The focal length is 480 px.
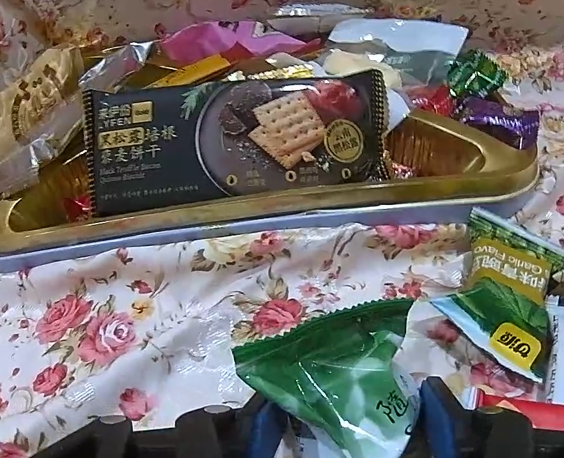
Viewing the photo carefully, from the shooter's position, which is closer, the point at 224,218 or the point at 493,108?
the point at 224,218

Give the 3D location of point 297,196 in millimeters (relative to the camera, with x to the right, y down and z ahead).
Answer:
(6, -14, 197)

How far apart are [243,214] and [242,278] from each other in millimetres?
27

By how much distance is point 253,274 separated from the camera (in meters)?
0.203

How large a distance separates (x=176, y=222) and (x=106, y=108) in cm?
6.3

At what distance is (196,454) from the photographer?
0.080 metres

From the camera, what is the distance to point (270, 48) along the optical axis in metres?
0.264

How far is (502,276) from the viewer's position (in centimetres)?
16.6

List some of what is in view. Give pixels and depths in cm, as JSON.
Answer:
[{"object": "gold tray", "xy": [250, 225], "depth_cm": 19.8}, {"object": "green packet", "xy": [346, 372], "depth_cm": 12.5}]

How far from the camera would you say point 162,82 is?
0.252 metres

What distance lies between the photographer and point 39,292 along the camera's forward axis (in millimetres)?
208

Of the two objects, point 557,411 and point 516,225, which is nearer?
point 557,411

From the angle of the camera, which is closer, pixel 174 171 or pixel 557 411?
pixel 557 411

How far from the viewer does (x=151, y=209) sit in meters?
0.202

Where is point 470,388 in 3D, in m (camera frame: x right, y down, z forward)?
(0.065, 0.055, 0.149)

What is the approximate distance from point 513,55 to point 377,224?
238mm

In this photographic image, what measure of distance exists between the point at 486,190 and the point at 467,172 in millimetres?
13

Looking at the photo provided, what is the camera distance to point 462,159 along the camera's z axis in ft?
0.673
